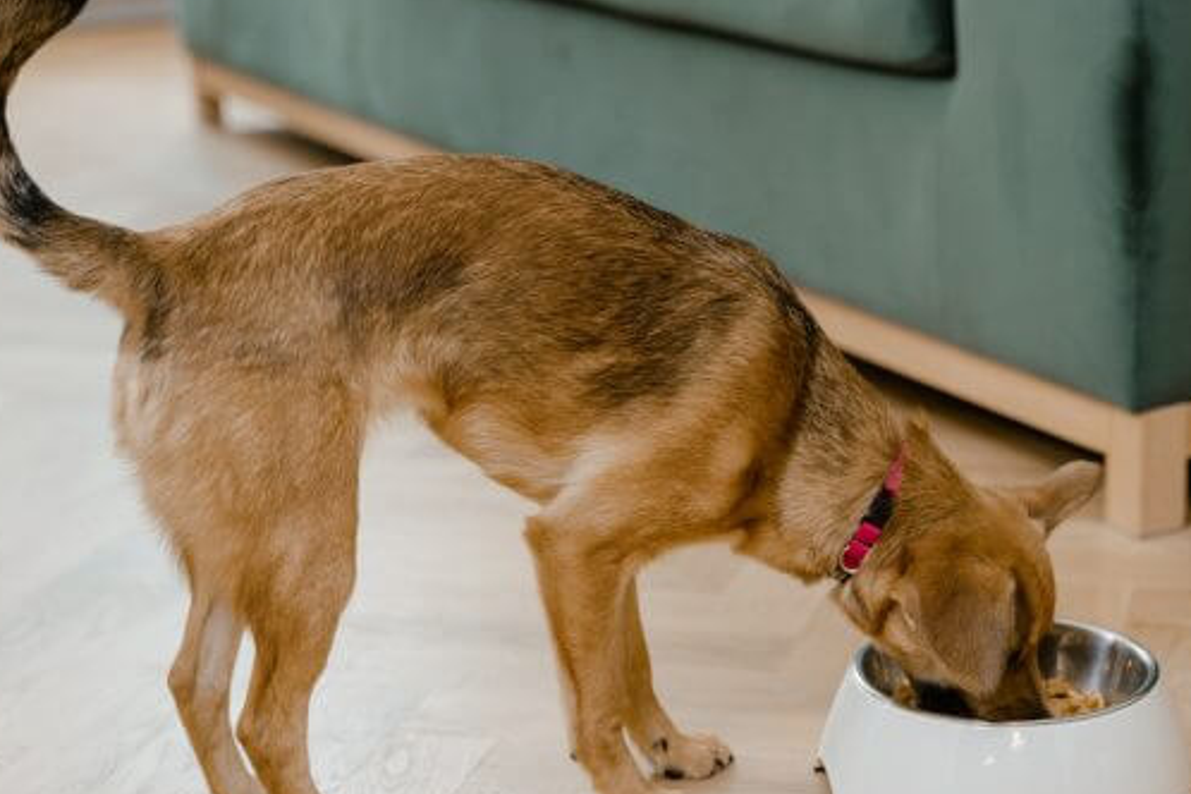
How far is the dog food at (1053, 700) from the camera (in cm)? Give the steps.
Edges: (892, 697), (1102, 697)
Physical size ≈ 22.8 cm
Size in the image = 1102 - 892 = 210 px
Focal length ≈ 2310 px
Distance = focal length × physical size / size in the image = 2310 × 22.8 / 210 = 250.8 cm
